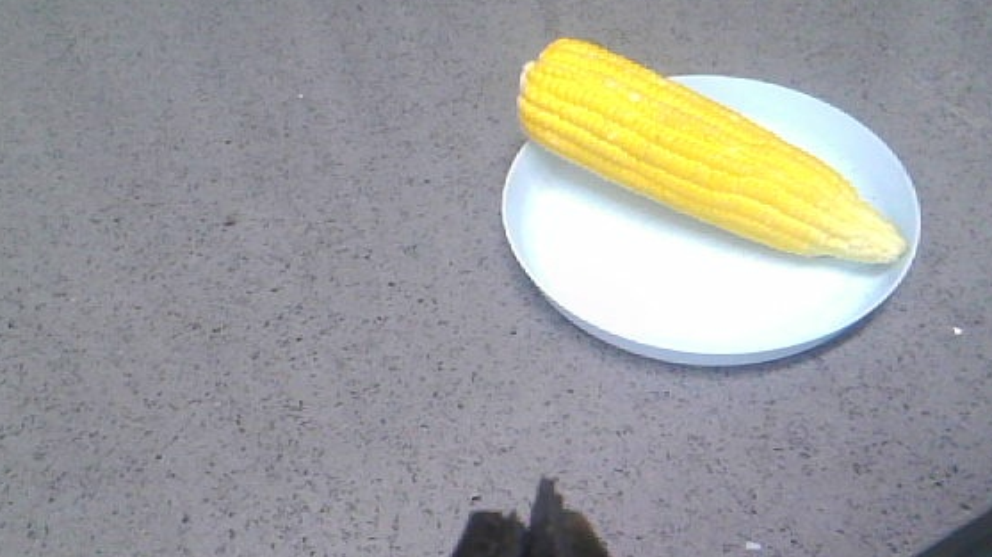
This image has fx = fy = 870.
Measured point to point, the plate at pixel (663, 285) and the corn at pixel (643, 130) are seven centimetres apart.
The width of the corn is five centimetres.
The real-world length of the corn comes to approximately eighteen centimetres.
